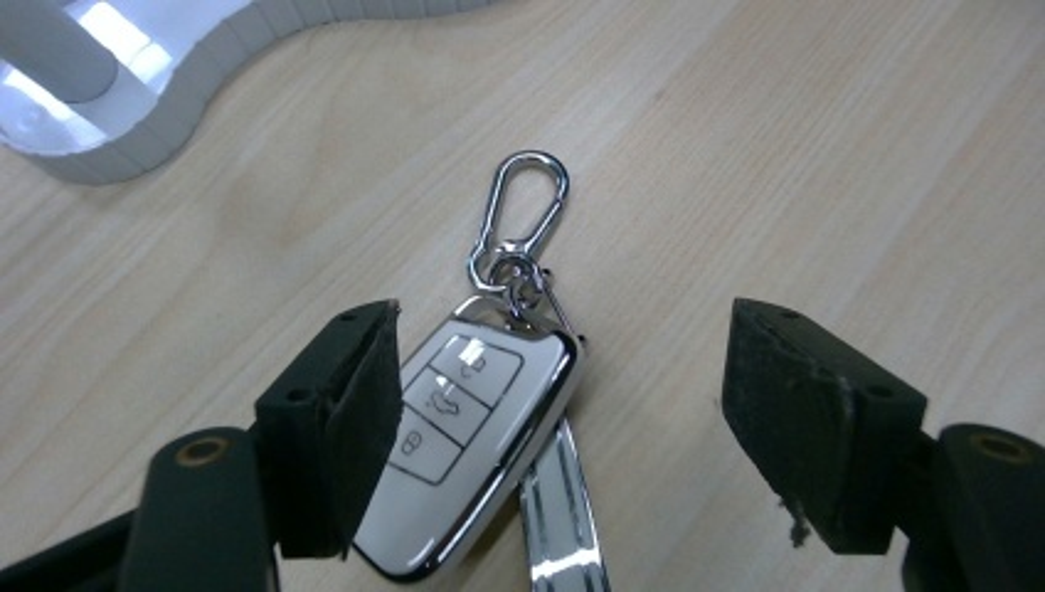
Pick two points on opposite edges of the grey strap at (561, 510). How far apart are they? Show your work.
Physical span ≈ 1.5 cm
Endpoints: (524, 519), (589, 504)
Apparent span = √((589 - 524)² + (519 - 504)²) = 67 px
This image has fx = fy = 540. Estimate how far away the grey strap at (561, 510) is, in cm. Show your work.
Depth = focal length × physical span / apparent span = 540 × 1.5 / 67 = 12.1 cm
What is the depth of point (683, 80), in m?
0.168
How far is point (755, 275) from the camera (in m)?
0.151
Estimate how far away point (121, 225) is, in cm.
15.7
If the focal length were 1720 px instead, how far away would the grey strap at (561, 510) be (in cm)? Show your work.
Depth = focal length × physical span / apparent span = 1720 × 1.5 / 67 = 38.5 cm
